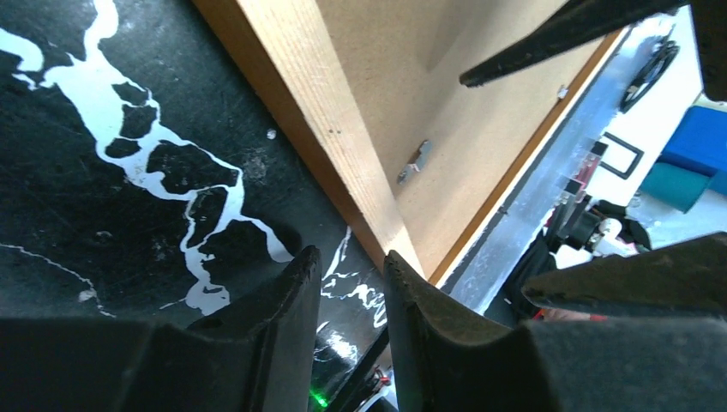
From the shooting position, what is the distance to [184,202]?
96 millimetres

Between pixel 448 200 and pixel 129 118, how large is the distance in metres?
0.172

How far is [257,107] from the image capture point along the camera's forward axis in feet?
0.322

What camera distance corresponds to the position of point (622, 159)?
207.5cm

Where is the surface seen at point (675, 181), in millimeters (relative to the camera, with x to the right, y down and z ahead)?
(1842, -162, 2116)

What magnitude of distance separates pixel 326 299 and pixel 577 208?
2.960ft

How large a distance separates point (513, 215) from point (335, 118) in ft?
1.388

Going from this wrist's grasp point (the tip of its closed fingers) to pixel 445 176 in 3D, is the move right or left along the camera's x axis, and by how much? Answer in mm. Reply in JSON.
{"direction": "right", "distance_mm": 49}

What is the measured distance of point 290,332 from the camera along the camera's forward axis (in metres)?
0.080

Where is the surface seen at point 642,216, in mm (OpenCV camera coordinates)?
(1738, 43, 2226)

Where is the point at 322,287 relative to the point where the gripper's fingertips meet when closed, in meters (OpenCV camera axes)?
(-0.014, 0.020, 0.028)

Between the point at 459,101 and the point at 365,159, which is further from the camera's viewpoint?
the point at 459,101

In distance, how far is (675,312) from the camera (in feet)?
0.354

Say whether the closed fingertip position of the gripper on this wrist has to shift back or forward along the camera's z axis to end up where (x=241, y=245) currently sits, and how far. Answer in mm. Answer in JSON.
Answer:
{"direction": "back", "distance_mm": 29}

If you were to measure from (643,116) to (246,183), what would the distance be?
108.58 inches

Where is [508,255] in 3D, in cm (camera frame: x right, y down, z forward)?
(26.7, 8.0, 64.9)

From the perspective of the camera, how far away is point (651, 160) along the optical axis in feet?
6.839

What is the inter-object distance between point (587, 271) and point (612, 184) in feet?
7.822

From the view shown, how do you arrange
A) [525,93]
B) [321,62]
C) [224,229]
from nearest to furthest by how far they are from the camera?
[321,62]
[224,229]
[525,93]

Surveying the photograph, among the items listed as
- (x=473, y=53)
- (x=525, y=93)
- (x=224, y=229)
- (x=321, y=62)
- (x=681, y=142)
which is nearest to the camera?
(x=321, y=62)

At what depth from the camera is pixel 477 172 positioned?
22.9 centimetres

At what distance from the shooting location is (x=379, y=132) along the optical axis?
5.02 inches

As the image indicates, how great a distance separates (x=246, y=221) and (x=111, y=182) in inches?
1.68

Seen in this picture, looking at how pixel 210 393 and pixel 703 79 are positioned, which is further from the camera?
pixel 703 79

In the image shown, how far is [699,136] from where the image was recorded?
2.097 meters

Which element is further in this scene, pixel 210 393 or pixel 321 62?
pixel 321 62

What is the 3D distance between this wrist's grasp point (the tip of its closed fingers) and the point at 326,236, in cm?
1.4
